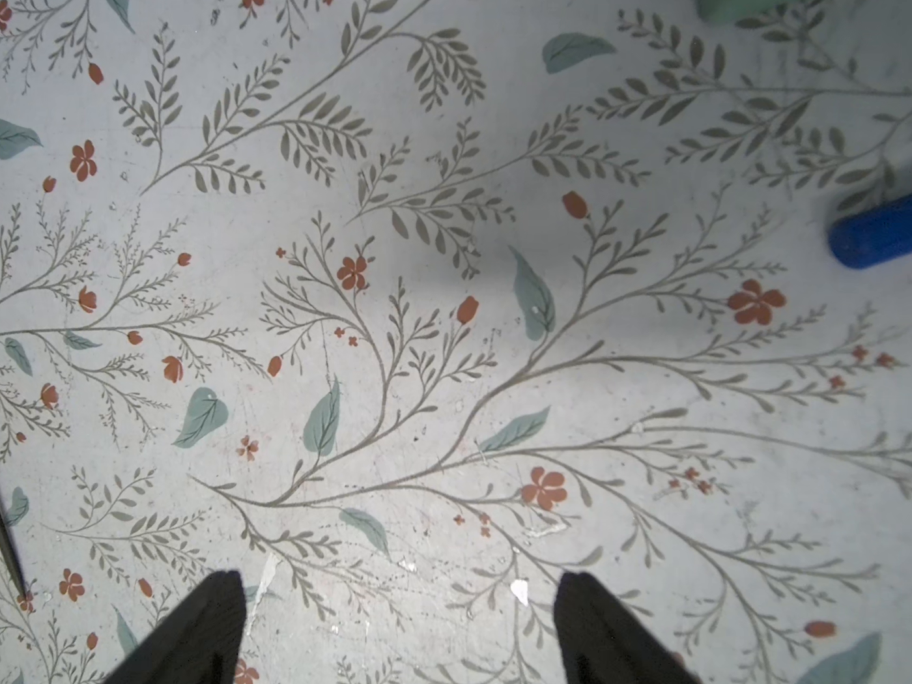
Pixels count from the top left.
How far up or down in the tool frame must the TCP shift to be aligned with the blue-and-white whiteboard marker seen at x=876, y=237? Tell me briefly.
It's 5.8 centimeters up in the gripper's frame.

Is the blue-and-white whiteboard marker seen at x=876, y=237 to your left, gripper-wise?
no

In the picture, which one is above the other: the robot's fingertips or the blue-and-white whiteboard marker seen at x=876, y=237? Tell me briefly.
The blue-and-white whiteboard marker seen at x=876, y=237 appears above the robot's fingertips in the picture.

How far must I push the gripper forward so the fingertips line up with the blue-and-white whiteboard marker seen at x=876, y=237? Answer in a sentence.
Depth-wise, along the approach, the blue-and-white whiteboard marker seen at x=876, y=237 lies in front of the fingers by 6.4 centimeters.

